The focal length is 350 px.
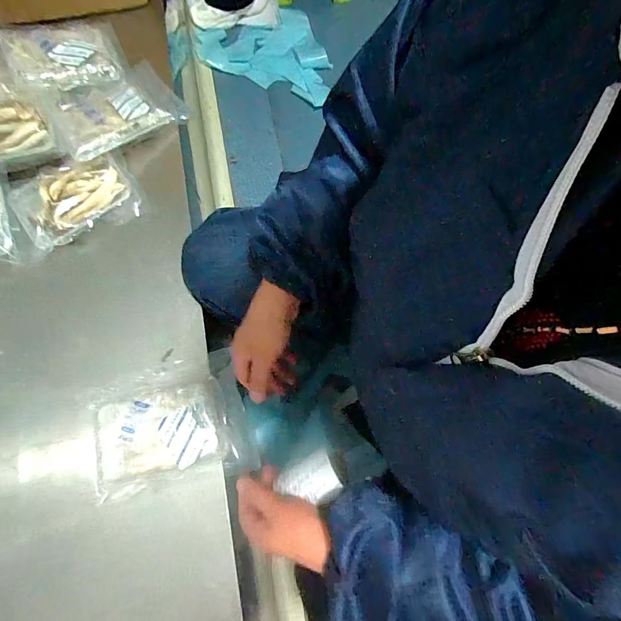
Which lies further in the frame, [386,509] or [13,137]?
[13,137]

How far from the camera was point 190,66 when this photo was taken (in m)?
1.073

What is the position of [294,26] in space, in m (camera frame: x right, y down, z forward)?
(-0.051, -0.923, 1.149)

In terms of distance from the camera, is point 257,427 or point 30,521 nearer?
point 257,427

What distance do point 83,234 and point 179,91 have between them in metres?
0.818

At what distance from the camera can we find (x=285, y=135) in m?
1.094

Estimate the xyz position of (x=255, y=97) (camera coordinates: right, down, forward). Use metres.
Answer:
(-0.175, -0.676, 1.121)

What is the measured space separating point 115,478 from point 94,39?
2.435ft

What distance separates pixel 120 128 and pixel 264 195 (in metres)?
0.598

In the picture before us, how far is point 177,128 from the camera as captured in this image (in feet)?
1.984

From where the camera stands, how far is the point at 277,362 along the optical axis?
15.88 inches

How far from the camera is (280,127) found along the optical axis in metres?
1.090

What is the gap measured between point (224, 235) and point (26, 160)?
34.7 centimetres

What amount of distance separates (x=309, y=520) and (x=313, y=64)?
122.4cm

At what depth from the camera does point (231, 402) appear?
0.460 meters

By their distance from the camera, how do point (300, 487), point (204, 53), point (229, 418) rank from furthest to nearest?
point (204, 53) > point (229, 418) > point (300, 487)

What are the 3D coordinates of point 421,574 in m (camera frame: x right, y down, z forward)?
(0.094, 0.224, 0.300)

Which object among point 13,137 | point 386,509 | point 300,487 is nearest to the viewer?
point 386,509

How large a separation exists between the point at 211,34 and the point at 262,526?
1337mm

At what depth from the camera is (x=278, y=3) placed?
113.2cm

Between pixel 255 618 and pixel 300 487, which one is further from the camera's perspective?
pixel 255 618

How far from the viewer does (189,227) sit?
57.8 cm

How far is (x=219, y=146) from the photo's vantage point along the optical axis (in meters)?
1.182
